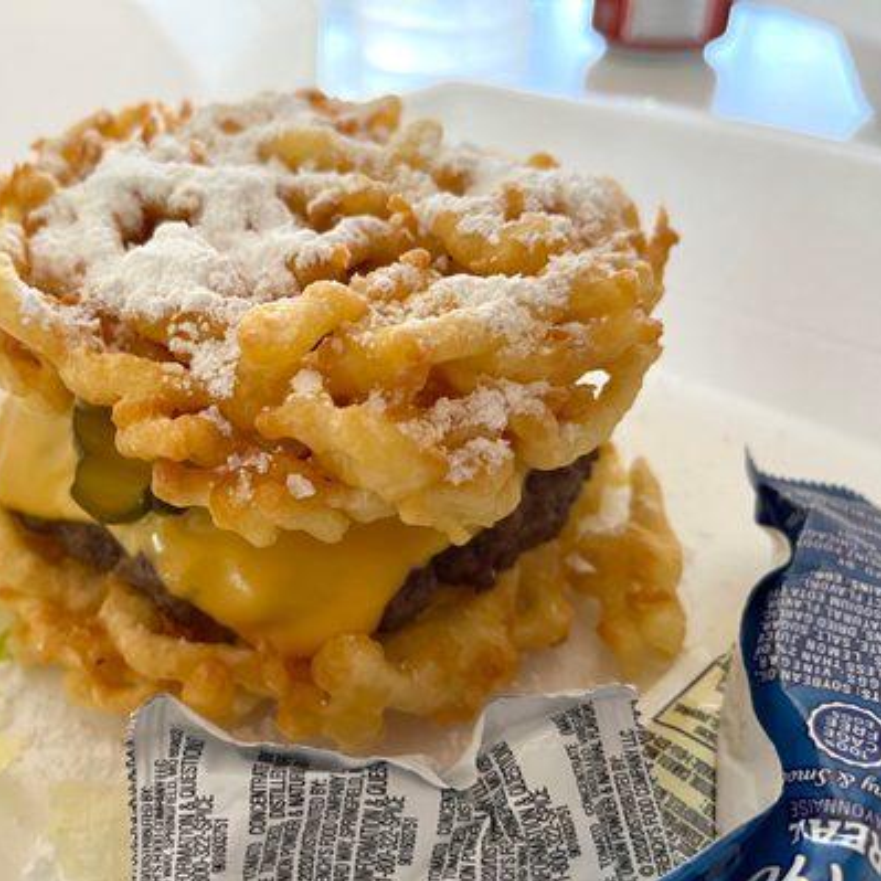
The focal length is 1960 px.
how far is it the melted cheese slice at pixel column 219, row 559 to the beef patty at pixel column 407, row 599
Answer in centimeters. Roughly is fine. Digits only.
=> 3
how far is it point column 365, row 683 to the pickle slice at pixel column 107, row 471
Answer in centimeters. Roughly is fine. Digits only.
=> 5
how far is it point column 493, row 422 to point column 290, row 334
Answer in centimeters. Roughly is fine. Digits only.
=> 3
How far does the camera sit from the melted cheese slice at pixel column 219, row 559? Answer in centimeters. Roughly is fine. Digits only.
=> 30
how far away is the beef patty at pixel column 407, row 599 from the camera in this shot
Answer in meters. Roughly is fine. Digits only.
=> 0.31
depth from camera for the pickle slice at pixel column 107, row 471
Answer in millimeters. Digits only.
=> 308
